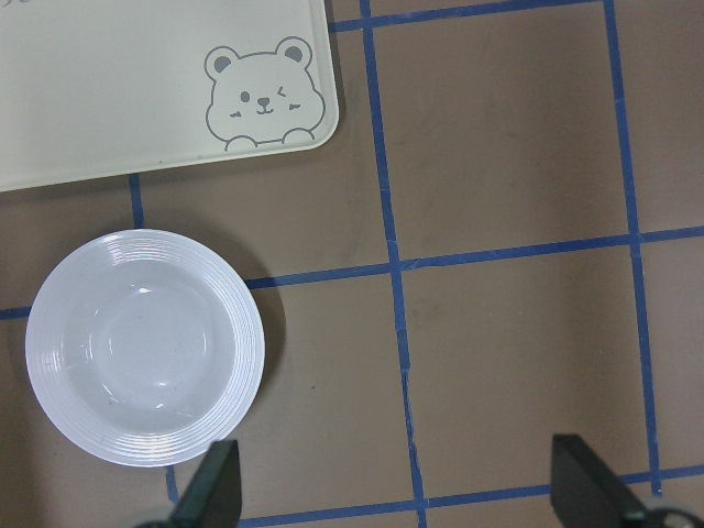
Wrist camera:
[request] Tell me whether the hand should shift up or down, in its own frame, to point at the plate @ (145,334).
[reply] down
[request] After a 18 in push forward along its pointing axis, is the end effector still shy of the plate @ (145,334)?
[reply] nope
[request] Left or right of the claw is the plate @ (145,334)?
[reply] left
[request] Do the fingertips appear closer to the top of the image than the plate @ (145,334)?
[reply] nope
